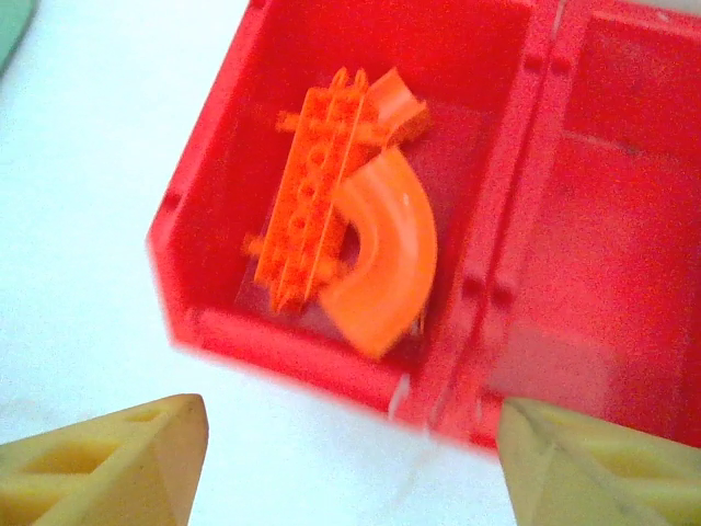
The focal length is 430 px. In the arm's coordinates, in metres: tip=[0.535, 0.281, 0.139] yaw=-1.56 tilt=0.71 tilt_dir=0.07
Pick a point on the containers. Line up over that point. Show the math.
Containers: at (287, 349)
Going straight down, the gripper lands at: (363, 395)
Offset right in the image ~ -0.031 m
Offset up in the image ~ 0.018 m
Image right, in the arm's axes = (cos(yaw), sin(yaw)) = (cos(-1.56), sin(-1.56)) = (0.011, -1.000)
Image up, in the arm's axes = (-sin(yaw), cos(yaw)) = (1.000, 0.011)
Move = offset right * image right + offset up * image up = -0.031 * (0.011, -1.000) + 0.018 * (1.000, 0.011) = (0.018, 0.031) m
New position = tip + move = (0.535, 0.281) + (0.018, 0.031) = (0.553, 0.312) m
Length of the move = sqrt(0.018**2 + 0.031**2) = 0.036 m
Lined up to begin with (within 0.02 m)? 0.036 >= 0.02, so no
